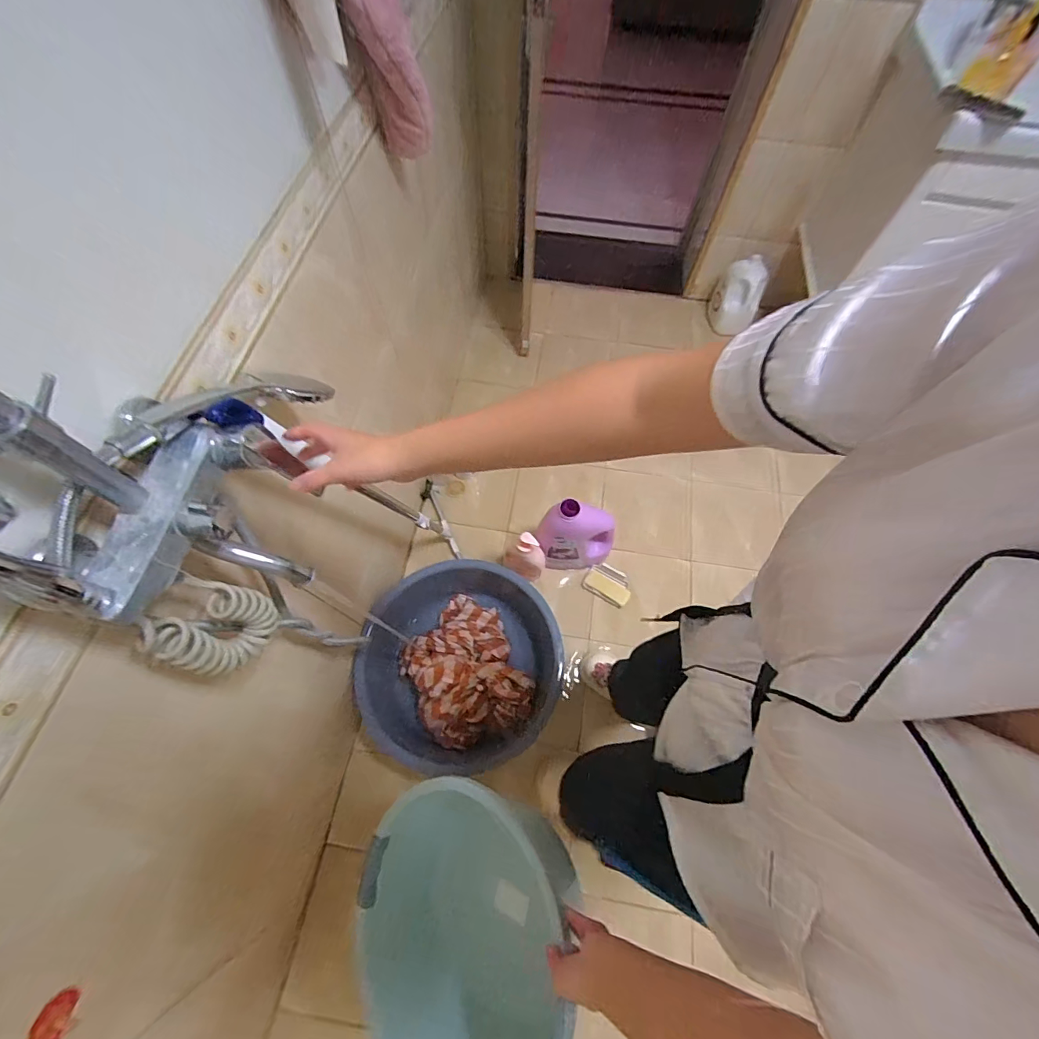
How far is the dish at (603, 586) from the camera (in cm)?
132.0
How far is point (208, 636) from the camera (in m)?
0.476
